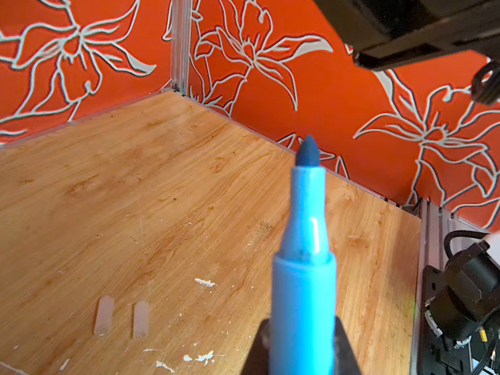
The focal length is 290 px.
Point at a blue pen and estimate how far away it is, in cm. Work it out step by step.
Location: (304, 277)
Edges: (272, 279), (336, 282)
Span in pixels = sqrt((336 - 272)**2 + (282 - 279)**2) = 64 px
Physical span ~ 1.4 cm
Distance from the camera = focal length * physical span / span in pixels = 290 * 1.4 / 64 = 6.3 cm
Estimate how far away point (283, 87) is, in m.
0.74
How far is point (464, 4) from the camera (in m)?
0.07
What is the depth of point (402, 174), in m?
0.71
